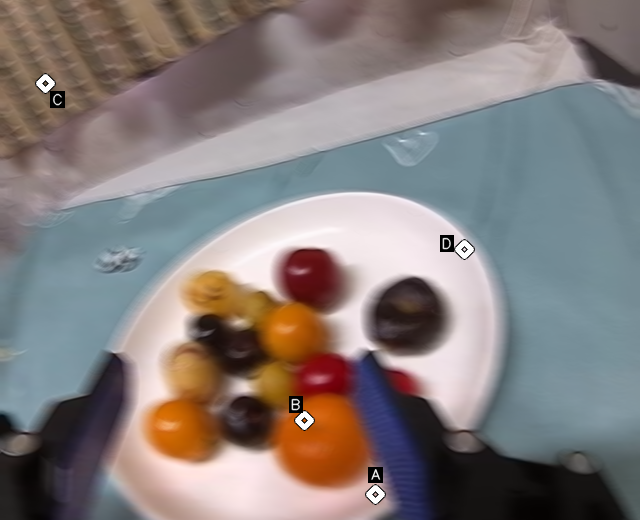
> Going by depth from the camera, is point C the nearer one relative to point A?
no
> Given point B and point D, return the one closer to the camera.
point B
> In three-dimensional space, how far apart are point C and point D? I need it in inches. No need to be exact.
47 inches
